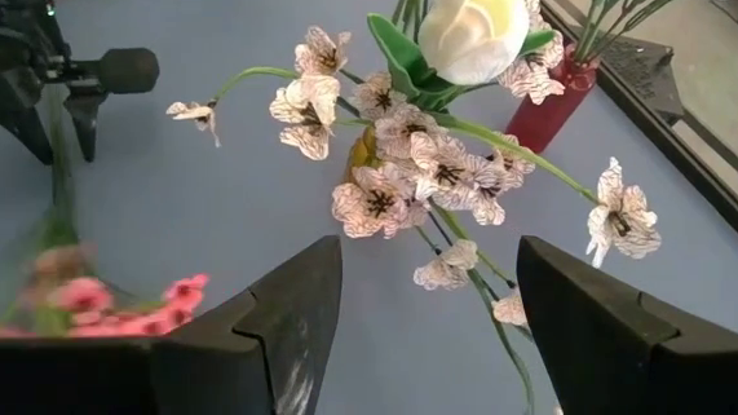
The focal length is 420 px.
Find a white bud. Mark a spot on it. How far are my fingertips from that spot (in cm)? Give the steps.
Where the fingertips would meet: pixel (432, 257), depth ≈ 10.9 cm
White bud: pixel (472, 21), depth ≈ 12.5 cm
Ahead = object depth - fingertip depth = 12.5 - 10.9 = 1.6 cm
Right of the fingertips ≈ 1.3 cm
Down from the fingertips ≈ -6.7 cm
Straight-line distance = sqrt(ahead^2 + right^2 + down^2) = sqrt(1.6^2 + 1.3^2 + (-6.7)^2) = 7.0 cm
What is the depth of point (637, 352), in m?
0.061
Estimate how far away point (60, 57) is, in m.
0.338
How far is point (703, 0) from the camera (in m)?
2.338
